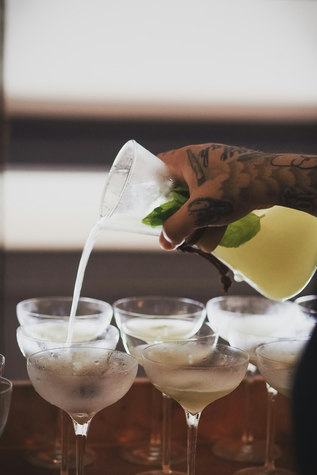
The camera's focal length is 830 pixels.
Work out how far the pouring liquid stream at (81, 275) is from the camera's viewpoint. In centimeters, please.
=> 78.3
Give the depth of the mint sprig at (231, 231) relative to the camera. In centimeters, please.
=> 75.2
The coupe cocktail glass at (146, 333) is less than 40 cm from camera, true?
=> no
How much larger is the depth of point (176, 322) than that of point (186, 224)? In centimeters, please.
=> 12.8
Is distance camera to the glass rim at (81, 348) smaller than 100 cm?
=> yes
Depth-wise, which is further back, point (157, 403) or point (226, 202)?
=> point (157, 403)
